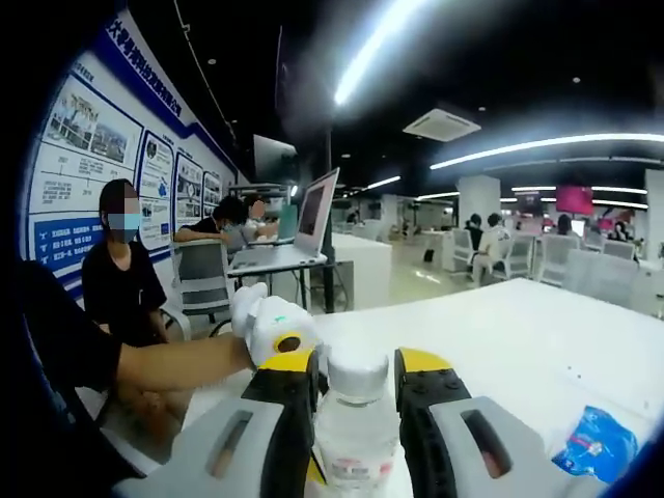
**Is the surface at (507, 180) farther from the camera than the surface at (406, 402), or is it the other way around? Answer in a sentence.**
Between the surface at (507, 180) and the surface at (406, 402), the more distant from the lens is the surface at (507, 180).

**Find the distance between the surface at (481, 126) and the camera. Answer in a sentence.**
The surface at (481, 126) appears at a camera distance of 8.6ft.

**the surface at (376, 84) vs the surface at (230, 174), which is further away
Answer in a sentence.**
Comparing the surface at (376, 84) with the surface at (230, 174), the object at greater depth is the surface at (230, 174).

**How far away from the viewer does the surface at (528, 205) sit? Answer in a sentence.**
The depth of the surface at (528, 205) is 8.3ft.

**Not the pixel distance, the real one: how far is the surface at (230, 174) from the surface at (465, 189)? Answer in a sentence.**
Measured in 3D, the distance from the surface at (230, 174) to the surface at (465, 189) is 18.3ft.

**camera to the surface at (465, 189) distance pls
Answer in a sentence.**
From where the picture was taken, the surface at (465, 189) is about 15.5ft away.

